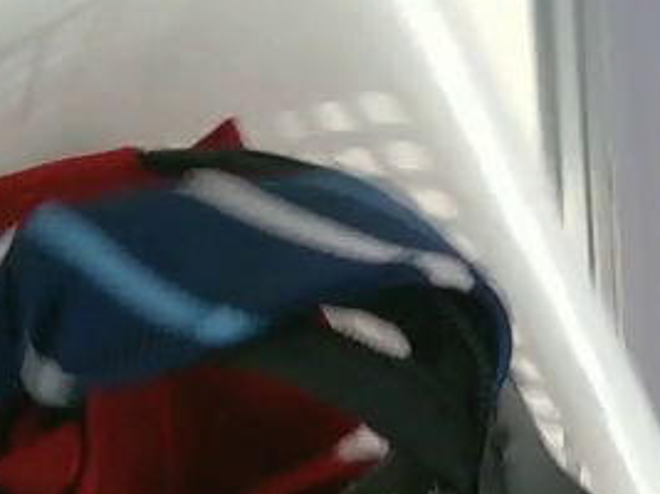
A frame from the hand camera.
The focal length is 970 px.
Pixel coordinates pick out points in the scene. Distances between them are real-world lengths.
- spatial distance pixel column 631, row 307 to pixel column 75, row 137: 19.7 cm
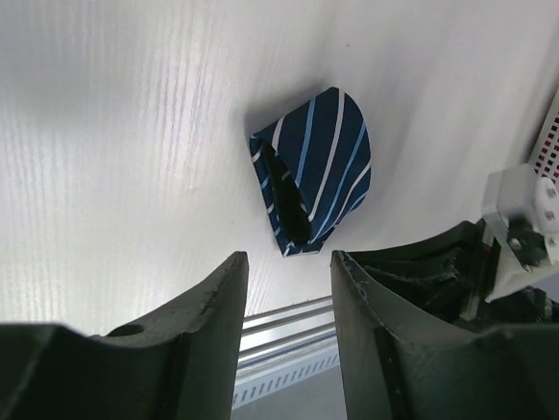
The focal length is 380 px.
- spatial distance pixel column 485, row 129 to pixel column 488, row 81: 6.1 cm
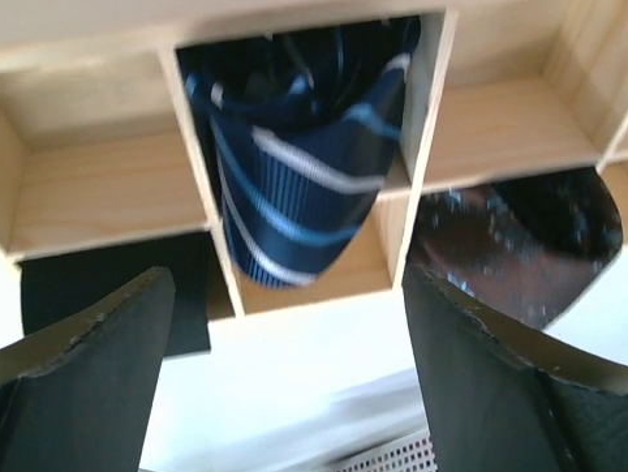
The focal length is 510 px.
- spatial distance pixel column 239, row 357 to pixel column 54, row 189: 24.1 cm
